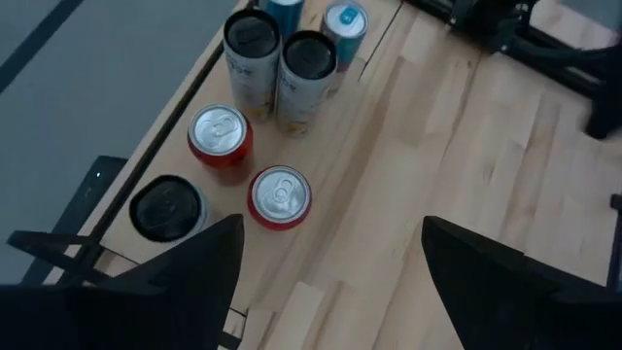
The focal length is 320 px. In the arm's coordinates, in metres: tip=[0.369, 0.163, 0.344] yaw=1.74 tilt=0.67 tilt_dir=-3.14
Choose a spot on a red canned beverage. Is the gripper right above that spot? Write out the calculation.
Red canned beverage: at (279, 189)
Where the gripper would land: (288, 268)
Offset right in the image ≈ -0.020 m
Offset up in the image ≈ 0.067 m
Image right, in the arm's axes = (cos(yaw), sin(yaw)) = (cos(1.74), sin(1.74)) = (-0.168, 0.986)
Image up, in the arm's axes = (-sin(yaw), cos(yaw)) = (-0.986, -0.168)
Move = offset right · image right + offset up · image up = -0.020 · (-0.168, 0.986) + 0.067 · (-0.986, -0.168) = (-0.063, -0.031) m
Goal = tip + move = (0.369, 0.163) + (-0.063, -0.031) = (0.306, 0.132) m
Length of the move = √((-0.063)² + (-0.031)²) = 0.070 m
Lined up (within 0.02 m)? 0.070 ≥ 0.02, so no
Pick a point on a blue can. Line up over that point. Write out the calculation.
Blue can: at (286, 17)
Where the gripper would land: (288, 268)
Offset right in the image ≈ -0.019 m
Offset up in the image ≈ 0.268 m
Image right, in the arm's axes = (cos(yaw), sin(yaw)) = (cos(1.74), sin(1.74)) = (-0.168, 0.986)
Image up, in the arm's axes = (-sin(yaw), cos(yaw)) = (-0.986, -0.168)
Move = offset right · image right + offset up · image up = -0.019 · (-0.168, 0.986) + 0.268 · (-0.986, -0.168) = (-0.261, -0.064) m
Goal = tip + move = (0.369, 0.163) + (-0.261, -0.064) = (0.108, 0.099) m
Length of the move = √((-0.261)² + (-0.064)²) = 0.269 m
Already lined up (within 0.02 m)? 0.269 ≥ 0.02, so no
